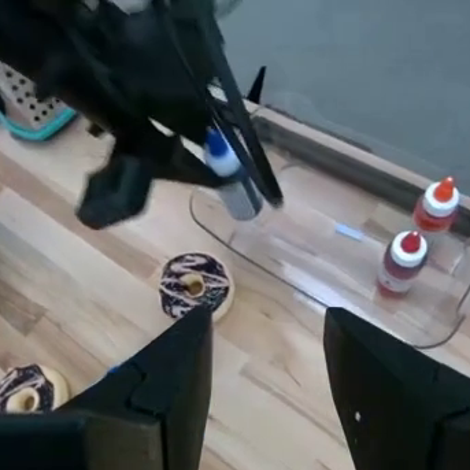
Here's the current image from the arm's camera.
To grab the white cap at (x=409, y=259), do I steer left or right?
Easy: right.
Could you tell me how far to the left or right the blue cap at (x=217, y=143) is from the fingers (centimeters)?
Roughly 1.9 cm to the left for the blue cap at (x=217, y=143).
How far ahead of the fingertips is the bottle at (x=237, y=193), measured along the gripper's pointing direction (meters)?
0.276 m along the approach axis.
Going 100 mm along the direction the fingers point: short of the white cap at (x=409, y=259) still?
Yep.
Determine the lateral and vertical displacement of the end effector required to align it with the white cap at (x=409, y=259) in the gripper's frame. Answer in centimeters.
To center the white cap at (x=409, y=259) on the tool axis, the gripper moves 13.8 cm to the right and 8.1 cm down.
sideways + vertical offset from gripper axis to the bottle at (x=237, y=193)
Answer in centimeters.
The alignment correction needed for the bottle at (x=237, y=193) in the tool frame is 0.3 cm to the left and 3.4 cm down.
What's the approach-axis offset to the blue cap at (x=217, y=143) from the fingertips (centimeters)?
Close to 24.9 cm.
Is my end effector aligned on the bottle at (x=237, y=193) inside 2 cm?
Nope.
